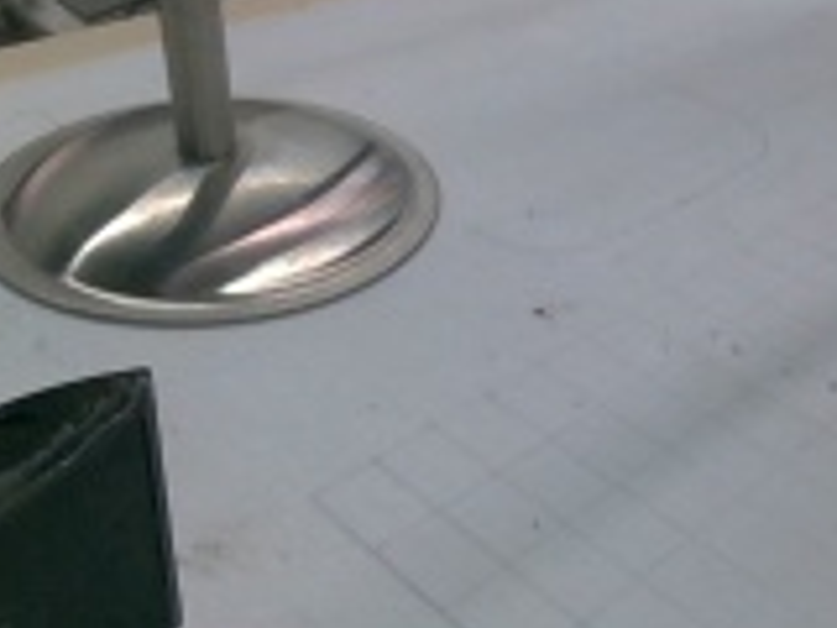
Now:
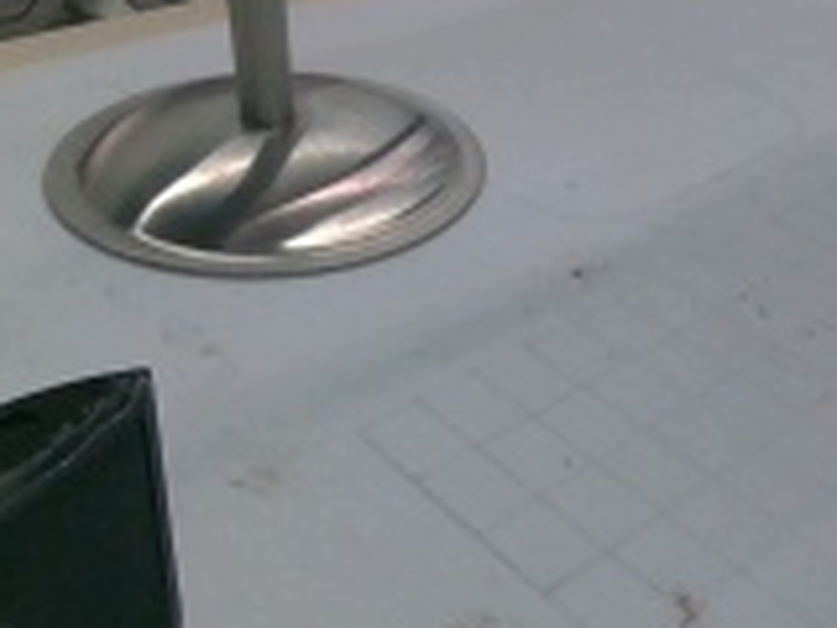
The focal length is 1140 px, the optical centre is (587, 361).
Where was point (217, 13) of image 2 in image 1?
[149, 34]
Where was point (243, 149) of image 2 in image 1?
[181, 184]
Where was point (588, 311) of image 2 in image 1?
[553, 354]
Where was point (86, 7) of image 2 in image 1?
[24, 15]
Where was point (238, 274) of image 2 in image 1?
[177, 323]
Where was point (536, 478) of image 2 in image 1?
[503, 544]
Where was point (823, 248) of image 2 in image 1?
[796, 277]
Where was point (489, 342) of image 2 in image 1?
[448, 392]
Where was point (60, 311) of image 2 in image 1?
out of view
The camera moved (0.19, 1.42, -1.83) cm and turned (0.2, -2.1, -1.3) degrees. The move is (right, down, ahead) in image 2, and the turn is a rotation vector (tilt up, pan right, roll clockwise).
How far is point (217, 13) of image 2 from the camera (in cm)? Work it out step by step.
In image 1: (149, 34)
Lens distortion: small
With the camera's turn undone = (149, 34) rotated by (-0.2, 2.1, 1.3) degrees = (204, 33)
Shift in y = 33 - 13 = 20 px
Pixels from centre = 33 - 361 = -328 px
Depth = (focal length · move down - pixels from centre · move ahead) / shift = (1140 · 1.42 - (-328) · (-1.83)) / 20 = (1618.8 - 600.24) / 20 = 1018.56 / 20 = 50.9 cm
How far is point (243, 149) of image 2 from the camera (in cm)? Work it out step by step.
In image 1: (181, 184)
Lens distortion: small
With the camera's turn undone = (181, 184) rotated by (-0.2, 2.1, 1.3) degrees = (232, 182)
Shift in y = 182 - 149 = 33 px
Pixels from centre = 182 - 361 = -179 px
Depth = (focal length · move down - pixels from centre · move ahead) / shift = (1140 · 1.42 - (-179) · (-1.83)) / 33 = (1618.8 - 327.57) / 33 = 1291.23 / 33 = 39.1 cm
